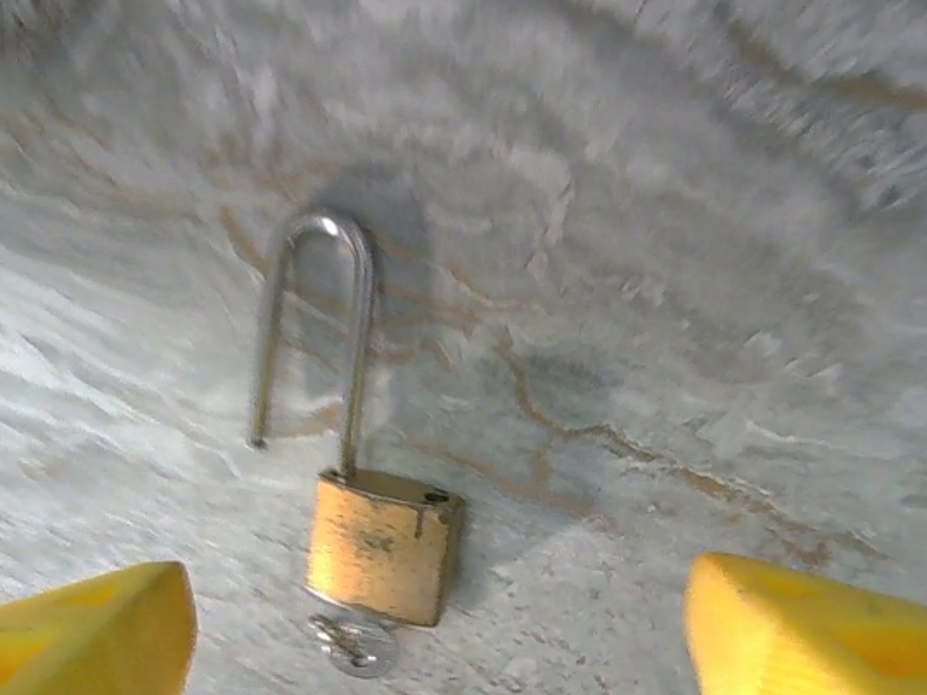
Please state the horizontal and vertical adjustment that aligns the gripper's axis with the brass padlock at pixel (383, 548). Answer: left by 1.1 centimeters, down by 2.3 centimeters
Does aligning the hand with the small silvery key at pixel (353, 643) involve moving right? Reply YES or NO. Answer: NO
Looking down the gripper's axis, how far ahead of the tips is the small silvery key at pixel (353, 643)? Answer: 4.1 centimeters
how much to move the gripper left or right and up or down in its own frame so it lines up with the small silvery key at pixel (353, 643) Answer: left by 1.9 centimeters, down by 5.8 centimeters
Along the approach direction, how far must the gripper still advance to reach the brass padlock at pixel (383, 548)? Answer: 3.4 centimeters
